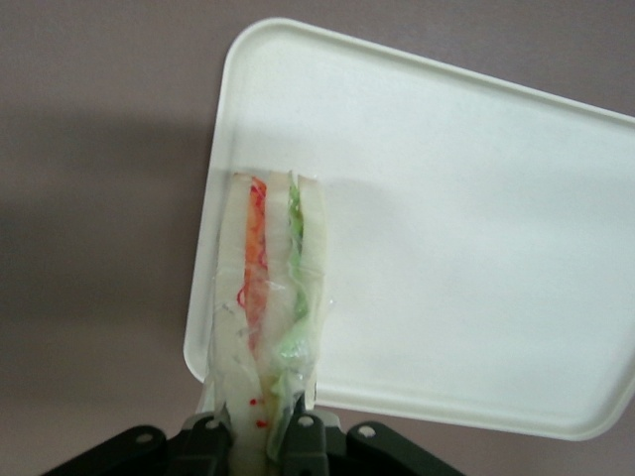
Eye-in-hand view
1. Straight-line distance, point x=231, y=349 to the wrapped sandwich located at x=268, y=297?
0.9 inches
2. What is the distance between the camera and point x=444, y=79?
9.9 inches
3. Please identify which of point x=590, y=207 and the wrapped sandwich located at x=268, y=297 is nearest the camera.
The wrapped sandwich located at x=268, y=297
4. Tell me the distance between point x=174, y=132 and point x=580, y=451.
17.9 inches
